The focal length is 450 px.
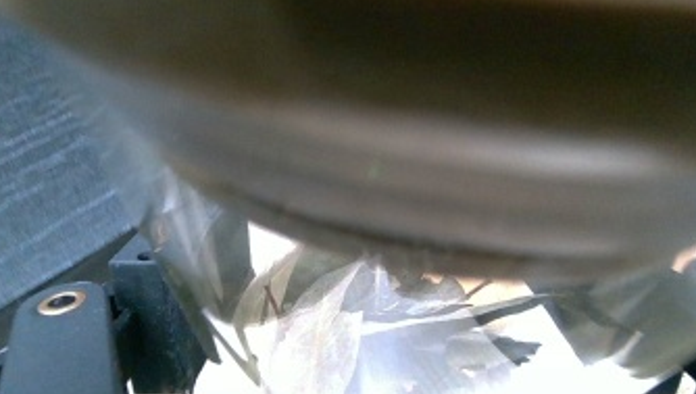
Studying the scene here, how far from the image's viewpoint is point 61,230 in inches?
5.19

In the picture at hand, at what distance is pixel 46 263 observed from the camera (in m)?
0.124

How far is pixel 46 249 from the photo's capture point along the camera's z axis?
127mm

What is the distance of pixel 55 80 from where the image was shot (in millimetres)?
188

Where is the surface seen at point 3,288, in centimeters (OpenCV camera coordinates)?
(-9.1, 2.4, 11.9)

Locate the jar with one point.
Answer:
[407, 194]

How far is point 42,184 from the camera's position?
0.145 metres

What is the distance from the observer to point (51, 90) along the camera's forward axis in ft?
0.599

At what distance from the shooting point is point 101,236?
0.124m

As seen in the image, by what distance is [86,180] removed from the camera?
14.4 cm
